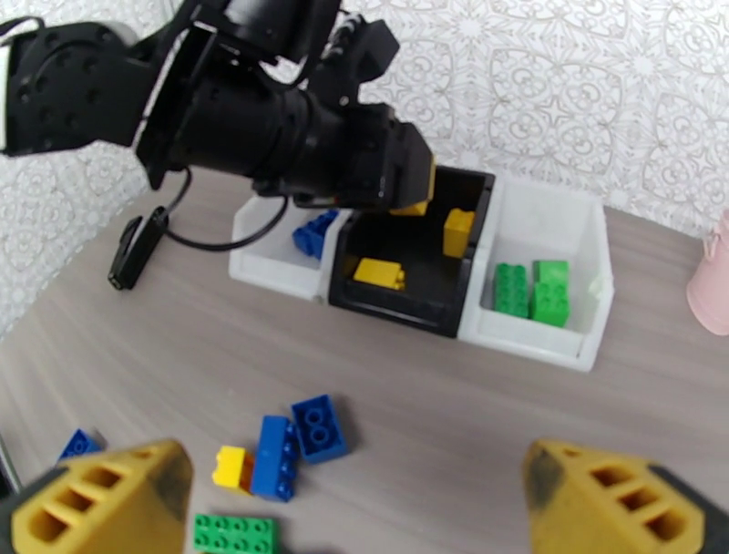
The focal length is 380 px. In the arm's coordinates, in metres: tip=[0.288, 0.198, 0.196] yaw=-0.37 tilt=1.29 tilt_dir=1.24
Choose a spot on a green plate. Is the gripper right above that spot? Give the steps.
Green plate: pixel (235, 533)
Going straight down, the gripper lands at: (402, 541)
Error right in the picture ≈ -0.118 m
Error up in the picture ≈ -0.001 m
Picture right, in the arm's axes = (cos(yaw), sin(yaw)) = (cos(-0.37), sin(-0.37)) = (0.932, -0.362)
Picture up, in the arm's axes = (-sin(yaw), cos(yaw)) = (0.362, 0.932)
Move = error right × picture right + error up × picture up = -0.118 × (0.932, -0.362) + (-0.001) × (0.362, 0.932) = (-0.110, 0.042) m
New position = tip + move = (0.288, 0.198) + (-0.110, 0.042) = (0.178, 0.240) m
Length of the move = √((-0.110)² + 0.042²) = 0.118 m
Lined up (within 0.02 m)? 0.118 ≥ 0.02, so no
